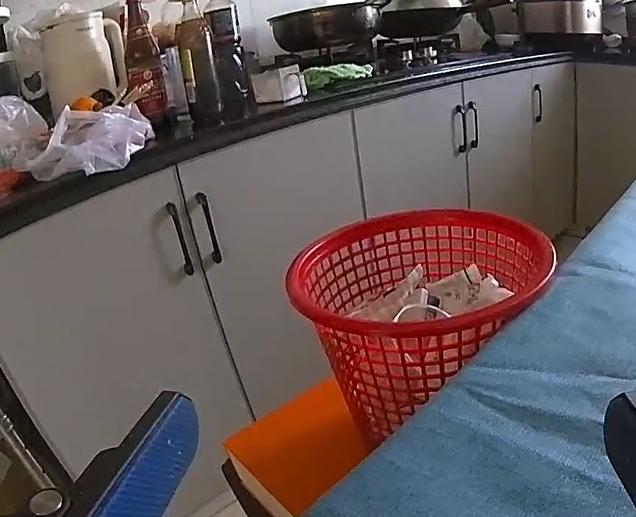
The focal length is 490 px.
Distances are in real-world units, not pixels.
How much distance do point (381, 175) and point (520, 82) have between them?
0.66 m

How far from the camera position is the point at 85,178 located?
2.181 ft

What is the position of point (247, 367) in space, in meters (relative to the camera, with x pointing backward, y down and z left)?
(-0.962, 0.216, 0.144)

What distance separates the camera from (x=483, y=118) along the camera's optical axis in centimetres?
126.2

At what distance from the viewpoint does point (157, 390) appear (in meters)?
0.84

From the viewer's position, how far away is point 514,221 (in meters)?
0.40

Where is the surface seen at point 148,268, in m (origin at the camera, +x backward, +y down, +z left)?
(-0.776, 0.017, 0.282)

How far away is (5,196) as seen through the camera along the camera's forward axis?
642mm

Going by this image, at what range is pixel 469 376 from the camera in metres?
0.24

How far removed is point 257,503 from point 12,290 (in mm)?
478

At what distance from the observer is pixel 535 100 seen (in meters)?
1.42

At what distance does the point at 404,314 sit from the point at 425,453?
0.14m

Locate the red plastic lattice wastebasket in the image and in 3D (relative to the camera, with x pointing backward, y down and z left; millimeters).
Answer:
(419, 298), at (-340, 29, -71)

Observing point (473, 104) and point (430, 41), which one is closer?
point (473, 104)

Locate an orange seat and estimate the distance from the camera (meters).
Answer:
[299, 454], 0.442 meters

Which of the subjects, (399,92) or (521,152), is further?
(521,152)

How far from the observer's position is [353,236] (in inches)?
17.81

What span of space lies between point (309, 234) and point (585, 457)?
82.3 centimetres
